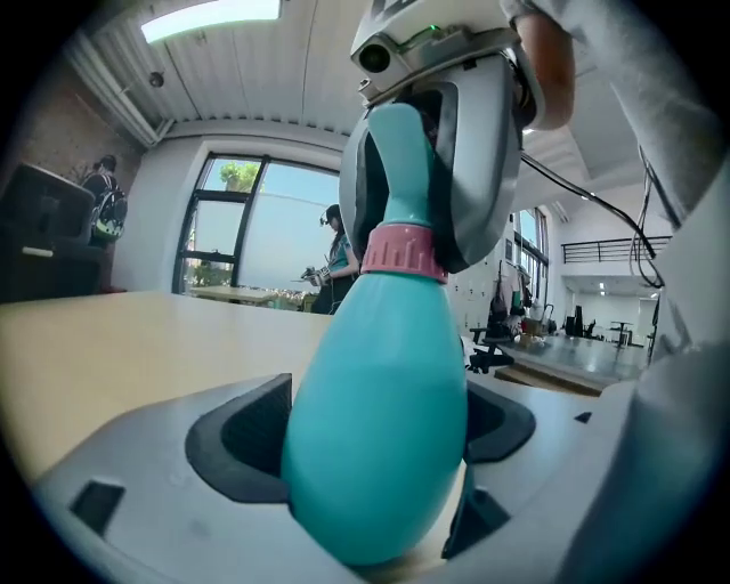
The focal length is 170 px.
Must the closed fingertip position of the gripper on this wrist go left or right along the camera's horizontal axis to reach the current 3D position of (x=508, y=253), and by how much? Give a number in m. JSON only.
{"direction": "right", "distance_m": 3.169}

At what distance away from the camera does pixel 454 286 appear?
2142 millimetres

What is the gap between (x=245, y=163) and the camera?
179.1 cm

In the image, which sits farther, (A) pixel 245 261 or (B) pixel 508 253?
(B) pixel 508 253

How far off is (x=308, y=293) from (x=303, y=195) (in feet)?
4.548

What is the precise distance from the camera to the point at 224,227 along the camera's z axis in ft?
5.896

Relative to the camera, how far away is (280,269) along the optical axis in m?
2.104

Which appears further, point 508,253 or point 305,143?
point 508,253

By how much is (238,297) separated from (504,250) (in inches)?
182.79

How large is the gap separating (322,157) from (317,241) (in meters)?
1.173

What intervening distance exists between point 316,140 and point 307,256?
155.0 cm

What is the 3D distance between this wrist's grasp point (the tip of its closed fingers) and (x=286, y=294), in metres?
2.326

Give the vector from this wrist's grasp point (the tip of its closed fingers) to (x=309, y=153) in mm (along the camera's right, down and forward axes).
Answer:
(-812, -1911, 1745)

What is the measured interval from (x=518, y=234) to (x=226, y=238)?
648.0 cm

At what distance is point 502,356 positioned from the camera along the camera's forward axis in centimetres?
123.9

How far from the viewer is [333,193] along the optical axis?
7.521 ft

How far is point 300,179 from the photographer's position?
211.2cm

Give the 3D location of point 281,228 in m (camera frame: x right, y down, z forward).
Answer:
(-1.189, -0.860, 2.076)

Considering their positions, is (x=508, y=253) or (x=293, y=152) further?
(x=508, y=253)

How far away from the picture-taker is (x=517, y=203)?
88.70 inches

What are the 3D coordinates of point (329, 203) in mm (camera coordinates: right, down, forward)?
(-592, -1286, 2281)

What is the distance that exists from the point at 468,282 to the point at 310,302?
2.126m

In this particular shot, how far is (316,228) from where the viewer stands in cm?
224.4

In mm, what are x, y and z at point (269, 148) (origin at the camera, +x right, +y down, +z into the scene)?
(-1340, -1926, 1708)
